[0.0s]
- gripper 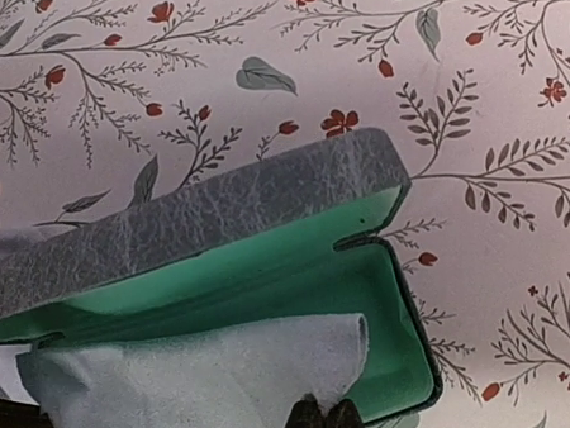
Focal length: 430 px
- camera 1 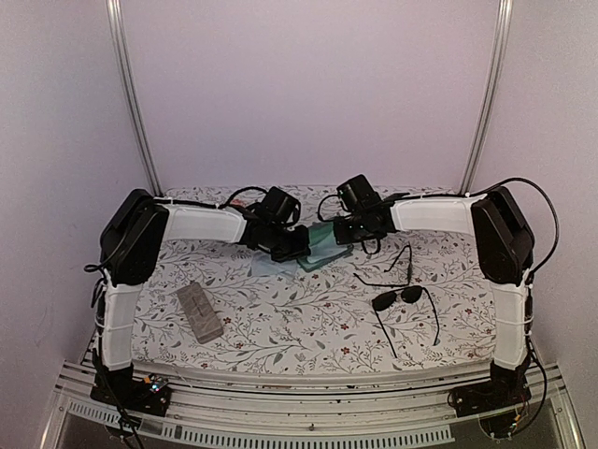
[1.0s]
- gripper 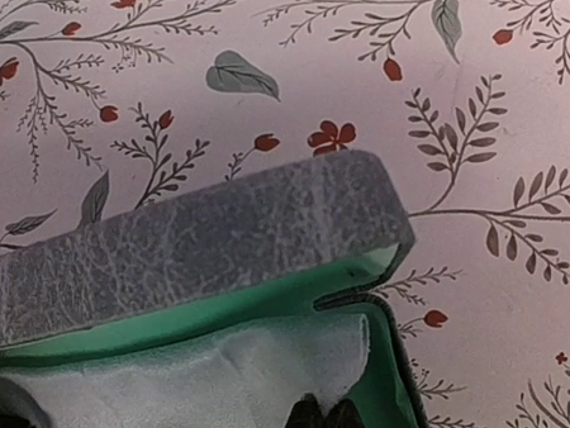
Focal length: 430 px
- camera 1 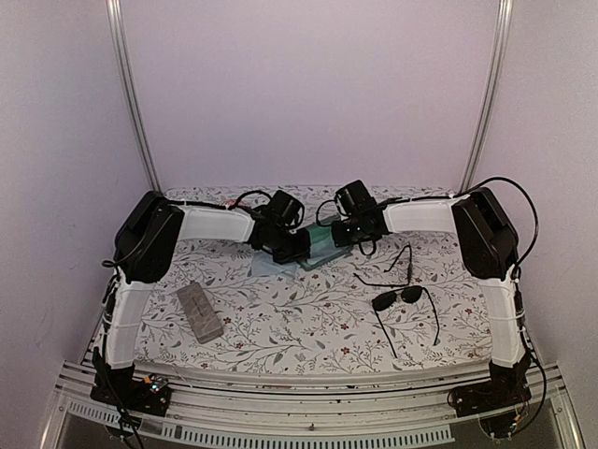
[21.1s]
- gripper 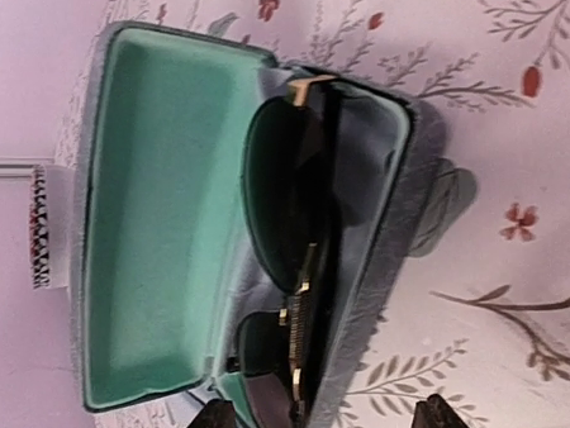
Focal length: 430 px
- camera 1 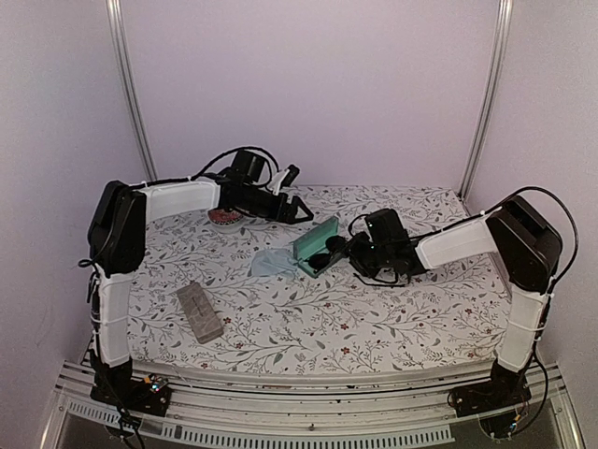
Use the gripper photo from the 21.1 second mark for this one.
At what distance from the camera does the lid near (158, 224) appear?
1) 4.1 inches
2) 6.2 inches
2) 6.2 inches
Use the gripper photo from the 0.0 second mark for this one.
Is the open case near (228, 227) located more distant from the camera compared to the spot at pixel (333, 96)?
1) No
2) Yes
1) No
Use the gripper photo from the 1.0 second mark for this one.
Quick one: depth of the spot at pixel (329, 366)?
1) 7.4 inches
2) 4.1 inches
2) 4.1 inches
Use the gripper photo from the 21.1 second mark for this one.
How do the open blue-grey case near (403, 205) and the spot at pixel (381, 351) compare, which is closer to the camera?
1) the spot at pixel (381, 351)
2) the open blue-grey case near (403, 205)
2) the open blue-grey case near (403, 205)
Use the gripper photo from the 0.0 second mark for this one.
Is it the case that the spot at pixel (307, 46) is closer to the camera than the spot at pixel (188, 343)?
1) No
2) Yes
1) No
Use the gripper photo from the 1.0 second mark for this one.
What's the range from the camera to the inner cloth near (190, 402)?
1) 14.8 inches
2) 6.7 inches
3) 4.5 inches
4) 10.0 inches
3) 4.5 inches
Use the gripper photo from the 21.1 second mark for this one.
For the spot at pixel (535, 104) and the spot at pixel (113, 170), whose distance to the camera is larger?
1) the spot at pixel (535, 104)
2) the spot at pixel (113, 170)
2) the spot at pixel (113, 170)
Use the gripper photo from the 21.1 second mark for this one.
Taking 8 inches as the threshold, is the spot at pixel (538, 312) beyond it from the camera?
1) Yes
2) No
2) No
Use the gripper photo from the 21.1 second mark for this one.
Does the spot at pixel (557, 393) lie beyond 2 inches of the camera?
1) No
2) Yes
2) Yes
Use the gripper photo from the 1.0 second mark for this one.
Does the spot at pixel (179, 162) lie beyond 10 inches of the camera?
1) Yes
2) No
2) No
